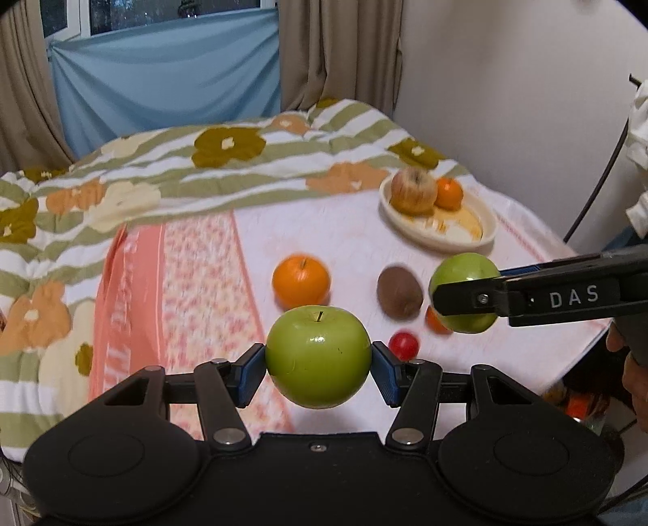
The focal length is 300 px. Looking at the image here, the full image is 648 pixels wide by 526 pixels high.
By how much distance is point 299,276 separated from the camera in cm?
30.0

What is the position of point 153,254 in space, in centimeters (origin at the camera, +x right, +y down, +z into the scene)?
(-22.5, -3.5, 36.8)

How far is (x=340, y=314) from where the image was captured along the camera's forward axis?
142mm

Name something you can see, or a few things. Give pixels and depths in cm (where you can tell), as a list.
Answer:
- pink printed cloth band [134,291]
- wall [506,81]: 78.6 cm
- flowered quilt [227,161]: 89.7 cm
- green apple [318,356]: 12.6 cm

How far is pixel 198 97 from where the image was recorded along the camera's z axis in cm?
122.3

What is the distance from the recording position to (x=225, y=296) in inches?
13.07

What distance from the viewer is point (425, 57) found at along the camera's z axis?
1.095m

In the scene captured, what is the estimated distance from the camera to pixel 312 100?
124.4 cm

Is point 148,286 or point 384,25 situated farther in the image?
point 384,25

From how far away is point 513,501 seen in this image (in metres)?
0.034

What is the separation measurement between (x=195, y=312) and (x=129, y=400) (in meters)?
0.248

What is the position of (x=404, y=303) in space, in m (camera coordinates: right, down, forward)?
(0.089, 0.024, 0.305)

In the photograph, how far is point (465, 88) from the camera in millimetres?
978

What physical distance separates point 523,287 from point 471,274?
0.218 ft

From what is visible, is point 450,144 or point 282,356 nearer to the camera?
point 282,356

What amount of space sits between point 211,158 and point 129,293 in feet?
2.461

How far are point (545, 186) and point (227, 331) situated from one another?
1.117 m

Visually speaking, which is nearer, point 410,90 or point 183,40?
point 183,40
